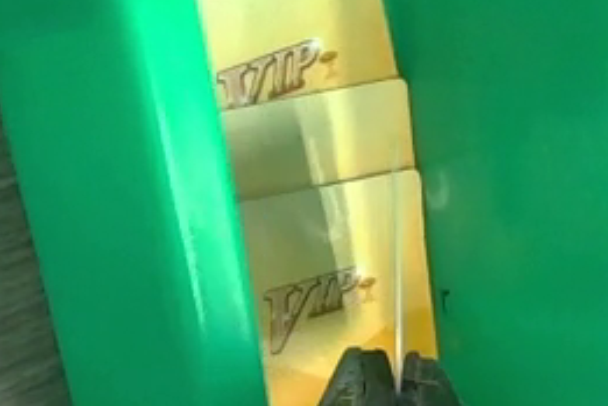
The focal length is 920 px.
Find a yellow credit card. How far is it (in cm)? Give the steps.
Pixel: (343, 134)
Edge pixels: (312, 93), (329, 183)
Apparent span = √((329 - 312)² + (183 - 93)²) = 92 px
Actual span ≈ 2.1 cm
Distance = focal length × actual span / apparent span = 920 × 2.1 / 92 = 21.0 cm
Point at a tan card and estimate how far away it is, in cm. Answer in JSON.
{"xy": [290, 12], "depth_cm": 20.4}
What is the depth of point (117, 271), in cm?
13.8
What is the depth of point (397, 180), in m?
0.231
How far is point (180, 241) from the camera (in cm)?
11.3
